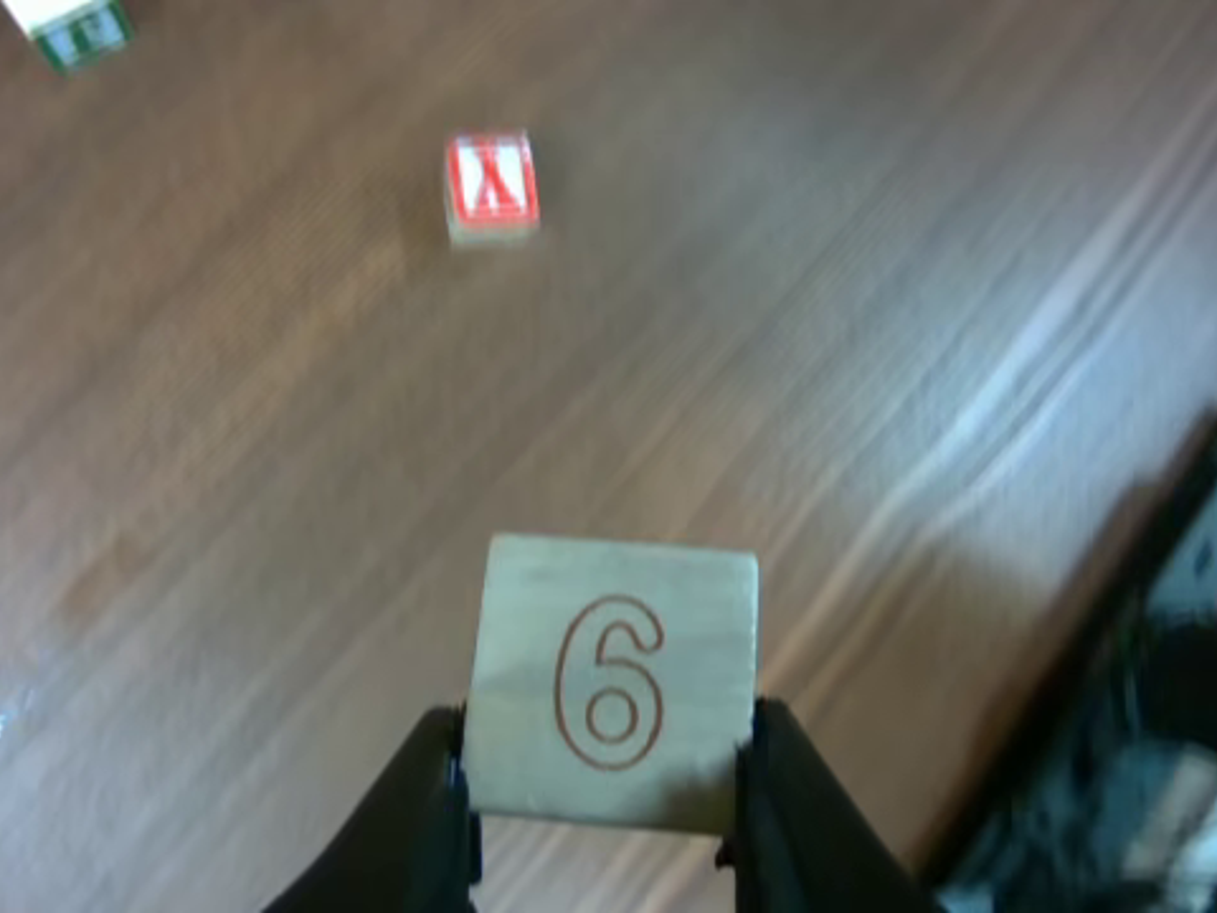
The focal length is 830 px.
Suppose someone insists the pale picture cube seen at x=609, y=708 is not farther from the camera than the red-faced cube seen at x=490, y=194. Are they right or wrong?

right

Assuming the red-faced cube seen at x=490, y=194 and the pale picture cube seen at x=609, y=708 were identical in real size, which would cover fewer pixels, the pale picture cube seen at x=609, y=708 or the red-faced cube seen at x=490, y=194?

the red-faced cube

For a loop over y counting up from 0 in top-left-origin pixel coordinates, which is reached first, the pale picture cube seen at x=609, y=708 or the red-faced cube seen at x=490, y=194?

the red-faced cube

